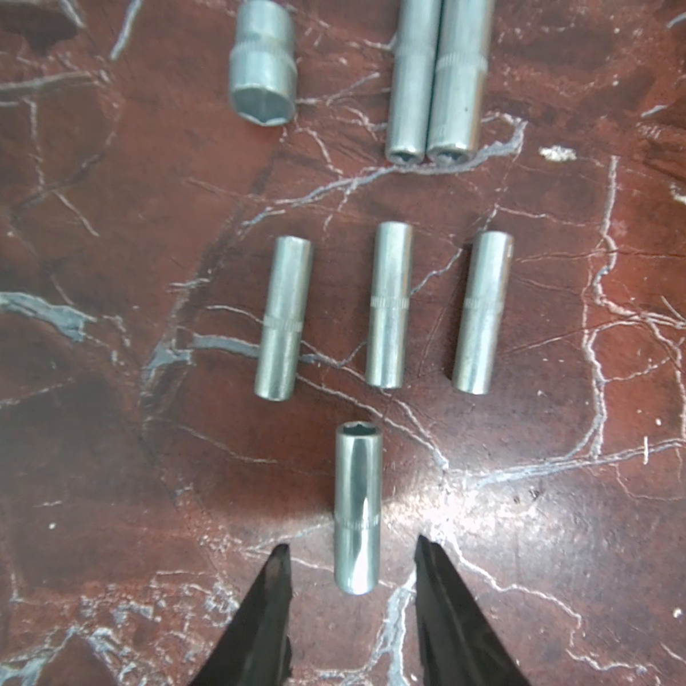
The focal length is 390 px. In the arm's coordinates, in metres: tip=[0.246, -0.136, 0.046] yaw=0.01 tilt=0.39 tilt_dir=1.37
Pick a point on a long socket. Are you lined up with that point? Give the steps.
Long socket: pixel (358, 510)
Spot straight below the gripper: (349, 511)
Offset right in the picture ≈ 0.003 m
Offset up in the picture ≈ 0.001 m
Picture right, in the arm's axes = (cos(yaw), sin(yaw)) = (cos(0.01), sin(0.01)) = (1.000, 0.010)
Picture up, in the arm's axes = (-sin(yaw), cos(yaw)) = (-0.010, 1.000)
Move = offset right × picture right + offset up × picture up = 0.003 × (1.000, 0.010) + 0.001 × (-0.010, 1.000) = (0.003, 0.001) m
Goal = tip + move = (0.246, -0.136) + (0.003, 0.001) = (0.249, -0.135) m
Distance to move = √(0.003² + 0.001²) = 0.003 m
Lined up (within 0.02 m)? 0.003 < 0.02, so yes
